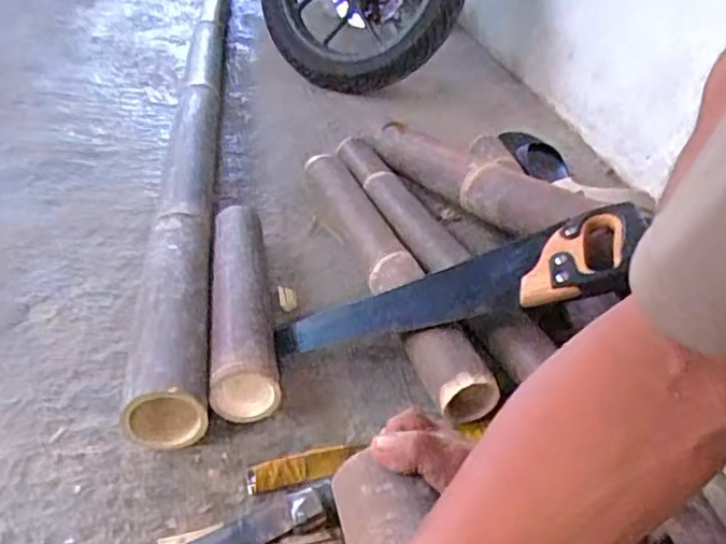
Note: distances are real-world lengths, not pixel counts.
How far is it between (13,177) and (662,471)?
1.008 m

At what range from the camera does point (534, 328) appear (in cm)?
72.4

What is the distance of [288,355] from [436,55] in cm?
95.8

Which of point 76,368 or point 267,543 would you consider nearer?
point 267,543

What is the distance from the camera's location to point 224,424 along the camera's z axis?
0.668 metres

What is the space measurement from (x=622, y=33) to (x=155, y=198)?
2.645 feet

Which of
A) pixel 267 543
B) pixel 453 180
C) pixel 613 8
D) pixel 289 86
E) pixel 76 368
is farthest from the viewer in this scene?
pixel 289 86

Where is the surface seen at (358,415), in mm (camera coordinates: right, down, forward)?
(-4, 149, 696)

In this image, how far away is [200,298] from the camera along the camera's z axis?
2.449 ft

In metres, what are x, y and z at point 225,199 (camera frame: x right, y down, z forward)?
(-0.209, -0.110, 1.049)

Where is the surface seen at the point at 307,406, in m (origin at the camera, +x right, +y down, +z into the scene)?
(-0.057, 0.139, 0.694)

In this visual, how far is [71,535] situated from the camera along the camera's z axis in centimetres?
56.2

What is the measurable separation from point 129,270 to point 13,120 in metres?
0.518

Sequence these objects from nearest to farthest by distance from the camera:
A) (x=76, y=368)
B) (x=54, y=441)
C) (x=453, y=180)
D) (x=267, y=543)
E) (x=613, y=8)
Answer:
1. (x=267, y=543)
2. (x=54, y=441)
3. (x=76, y=368)
4. (x=453, y=180)
5. (x=613, y=8)

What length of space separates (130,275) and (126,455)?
306 millimetres

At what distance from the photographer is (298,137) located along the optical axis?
1294 millimetres

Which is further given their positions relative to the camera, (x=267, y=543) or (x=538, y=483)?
(x=267, y=543)

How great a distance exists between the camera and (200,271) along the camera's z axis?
78.2cm

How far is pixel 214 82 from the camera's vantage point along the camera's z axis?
4.219 feet

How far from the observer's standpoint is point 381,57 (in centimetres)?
143.2

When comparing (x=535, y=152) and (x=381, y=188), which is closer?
(x=381, y=188)

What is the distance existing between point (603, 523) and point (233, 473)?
409 mm

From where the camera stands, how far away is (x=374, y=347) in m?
0.742
